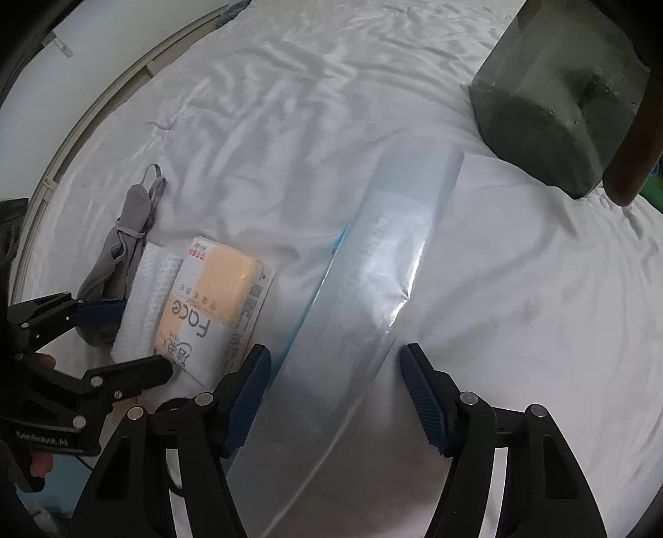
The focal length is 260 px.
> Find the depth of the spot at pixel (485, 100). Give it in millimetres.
166 millimetres, roughly.
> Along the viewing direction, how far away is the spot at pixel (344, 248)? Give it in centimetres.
About 14.8 centimetres.
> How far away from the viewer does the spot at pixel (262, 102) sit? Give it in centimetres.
I'd estimate 21.6 centimetres.
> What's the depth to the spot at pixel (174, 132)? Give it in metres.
Maybe 0.240 metres.
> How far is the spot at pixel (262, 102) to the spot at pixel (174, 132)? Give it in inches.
Roughly 5.0 inches in a straight line.
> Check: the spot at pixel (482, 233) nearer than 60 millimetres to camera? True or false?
False
